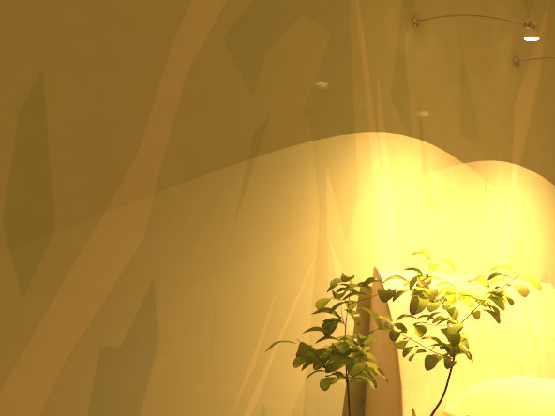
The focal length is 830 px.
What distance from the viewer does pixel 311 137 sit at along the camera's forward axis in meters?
2.64

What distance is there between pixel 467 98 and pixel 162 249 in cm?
144

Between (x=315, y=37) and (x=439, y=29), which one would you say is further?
(x=439, y=29)

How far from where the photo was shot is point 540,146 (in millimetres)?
3436

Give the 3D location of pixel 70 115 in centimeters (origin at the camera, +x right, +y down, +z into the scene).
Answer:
(-52, -24, 215)

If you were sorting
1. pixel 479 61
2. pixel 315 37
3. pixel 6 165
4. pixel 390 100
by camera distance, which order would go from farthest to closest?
pixel 479 61
pixel 390 100
pixel 315 37
pixel 6 165

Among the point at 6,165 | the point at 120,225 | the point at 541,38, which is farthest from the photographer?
the point at 541,38

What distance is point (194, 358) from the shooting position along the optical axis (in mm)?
2353

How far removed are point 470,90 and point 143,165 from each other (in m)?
1.45

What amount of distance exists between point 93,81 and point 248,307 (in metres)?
0.79

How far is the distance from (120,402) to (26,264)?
438 mm

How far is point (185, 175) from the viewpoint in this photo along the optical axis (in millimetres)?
2351

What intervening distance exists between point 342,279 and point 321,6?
1.09m

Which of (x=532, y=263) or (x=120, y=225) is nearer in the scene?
(x=120, y=225)

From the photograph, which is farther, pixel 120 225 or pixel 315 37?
pixel 315 37

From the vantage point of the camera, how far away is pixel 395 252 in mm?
2863

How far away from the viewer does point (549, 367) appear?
310cm

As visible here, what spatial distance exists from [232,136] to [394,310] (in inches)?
30.4

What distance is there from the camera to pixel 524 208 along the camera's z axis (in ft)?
11.0

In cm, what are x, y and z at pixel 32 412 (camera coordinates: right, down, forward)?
(-58, 48, 207)

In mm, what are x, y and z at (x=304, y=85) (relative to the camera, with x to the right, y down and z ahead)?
(85, -390, 2632)

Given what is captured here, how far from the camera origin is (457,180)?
3.09 m

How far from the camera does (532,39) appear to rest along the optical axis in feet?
8.47
